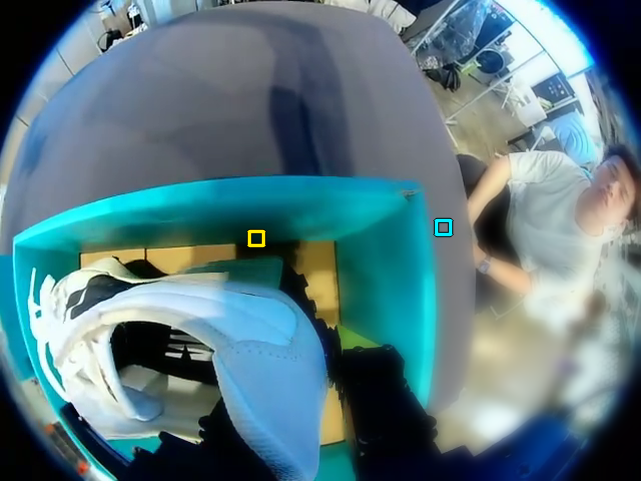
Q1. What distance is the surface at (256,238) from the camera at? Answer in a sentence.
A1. The surface at (256,238) sits about 17.8 cm away.

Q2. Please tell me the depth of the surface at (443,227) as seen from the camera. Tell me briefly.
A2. Roughly 26.4 cm.

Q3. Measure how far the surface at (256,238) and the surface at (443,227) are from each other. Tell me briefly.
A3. Straight line: 24.8 cm.

